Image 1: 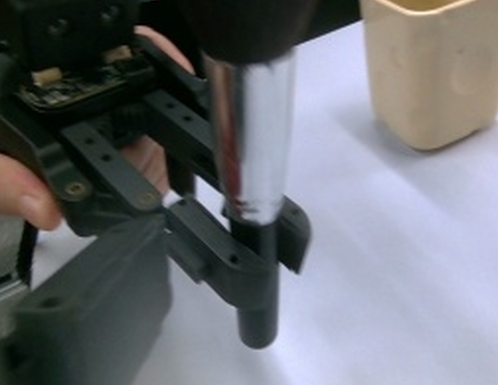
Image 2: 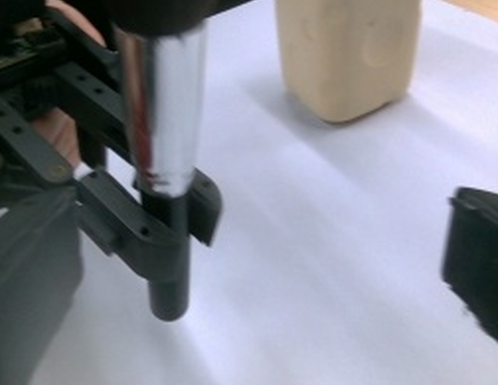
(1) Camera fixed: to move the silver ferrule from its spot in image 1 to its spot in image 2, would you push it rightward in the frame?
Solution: no
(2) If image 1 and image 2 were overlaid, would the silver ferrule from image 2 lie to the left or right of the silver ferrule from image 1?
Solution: left
